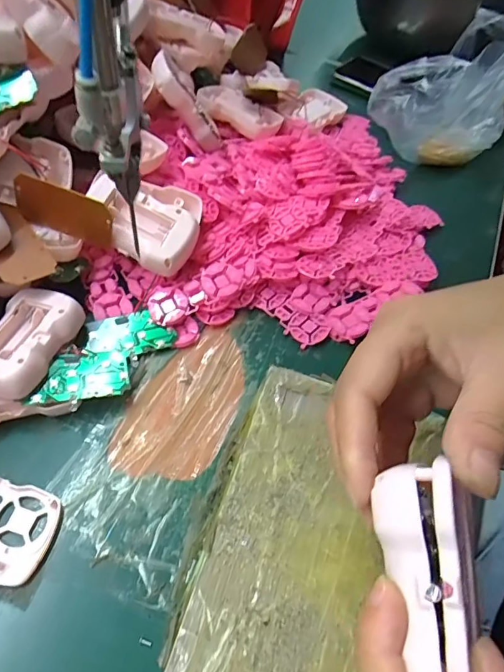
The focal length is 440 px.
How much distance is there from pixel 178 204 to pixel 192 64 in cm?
19.5

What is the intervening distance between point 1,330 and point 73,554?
158 millimetres

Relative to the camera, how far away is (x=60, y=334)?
298mm

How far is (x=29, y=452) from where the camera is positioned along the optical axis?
272 millimetres

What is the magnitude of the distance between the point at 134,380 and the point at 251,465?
110mm

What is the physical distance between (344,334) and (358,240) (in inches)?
3.92

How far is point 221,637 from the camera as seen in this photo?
0.657ft

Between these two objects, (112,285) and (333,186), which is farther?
(333,186)

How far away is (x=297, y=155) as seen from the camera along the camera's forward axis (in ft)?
1.490

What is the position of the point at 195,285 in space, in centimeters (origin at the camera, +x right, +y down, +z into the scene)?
(-4.6, -3.7, 35.2)

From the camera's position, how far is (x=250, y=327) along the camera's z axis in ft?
1.190

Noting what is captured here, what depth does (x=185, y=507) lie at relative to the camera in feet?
0.861

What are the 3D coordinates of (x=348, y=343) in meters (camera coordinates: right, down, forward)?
(0.074, 0.009, 0.363)

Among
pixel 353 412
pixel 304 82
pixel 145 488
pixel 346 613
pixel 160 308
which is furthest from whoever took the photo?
pixel 304 82

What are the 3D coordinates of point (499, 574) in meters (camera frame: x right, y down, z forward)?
(0.179, 0.176, 0.323)

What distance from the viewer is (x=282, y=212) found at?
399 mm

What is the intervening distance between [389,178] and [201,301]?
26.7cm

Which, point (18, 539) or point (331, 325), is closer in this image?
point (18, 539)

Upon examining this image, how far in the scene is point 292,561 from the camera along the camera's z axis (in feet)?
0.752

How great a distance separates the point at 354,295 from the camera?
1.275 ft

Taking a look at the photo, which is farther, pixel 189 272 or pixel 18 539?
pixel 189 272

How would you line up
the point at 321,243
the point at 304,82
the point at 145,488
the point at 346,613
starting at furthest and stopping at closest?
the point at 304,82 → the point at 321,243 → the point at 145,488 → the point at 346,613

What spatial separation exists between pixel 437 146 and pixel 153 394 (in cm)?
40.3
